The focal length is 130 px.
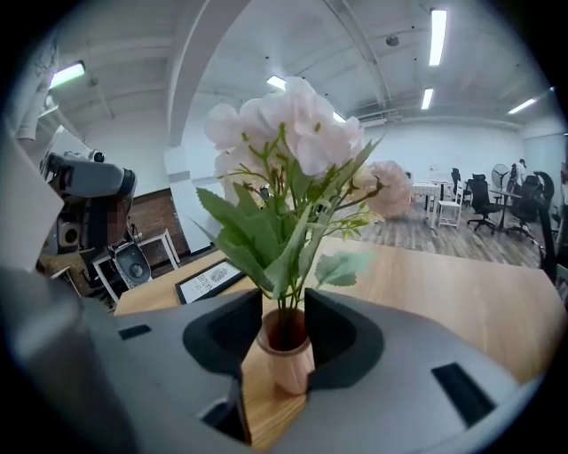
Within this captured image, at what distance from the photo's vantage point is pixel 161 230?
5.416ft

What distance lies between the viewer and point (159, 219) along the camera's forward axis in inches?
77.14

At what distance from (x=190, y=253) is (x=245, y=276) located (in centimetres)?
273.6

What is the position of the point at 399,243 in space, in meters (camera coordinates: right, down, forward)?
(1.621, 0.252, 1.533)

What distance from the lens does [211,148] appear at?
7.787 feet

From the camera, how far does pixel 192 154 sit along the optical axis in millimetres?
2145

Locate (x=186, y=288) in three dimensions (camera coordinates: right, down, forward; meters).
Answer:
(-0.281, 0.183, 0.317)

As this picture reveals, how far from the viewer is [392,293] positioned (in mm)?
225

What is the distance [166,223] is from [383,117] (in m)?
6.59

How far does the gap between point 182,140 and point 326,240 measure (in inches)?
120.51

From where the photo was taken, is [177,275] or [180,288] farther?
[177,275]

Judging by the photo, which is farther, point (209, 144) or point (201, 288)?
point (209, 144)

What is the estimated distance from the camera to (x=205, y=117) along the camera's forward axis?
2099 mm

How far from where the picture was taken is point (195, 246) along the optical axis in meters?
2.37

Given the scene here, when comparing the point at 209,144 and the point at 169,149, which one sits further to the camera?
the point at 209,144

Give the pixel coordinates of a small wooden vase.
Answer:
(288, 360)

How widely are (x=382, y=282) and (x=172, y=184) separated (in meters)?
2.92

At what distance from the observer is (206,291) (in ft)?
0.99
